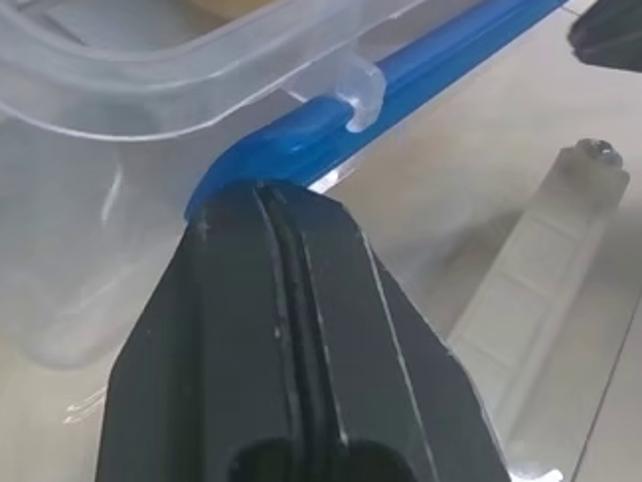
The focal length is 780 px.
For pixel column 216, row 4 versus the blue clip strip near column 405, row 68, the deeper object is pixel column 216, row 4.
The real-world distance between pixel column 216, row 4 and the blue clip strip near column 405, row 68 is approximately 87mm.
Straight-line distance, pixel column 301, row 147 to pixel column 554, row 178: 158mm.
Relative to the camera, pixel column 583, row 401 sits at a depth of 202mm.
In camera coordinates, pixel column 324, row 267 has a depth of 74mm.
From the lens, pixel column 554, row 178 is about 248mm away.
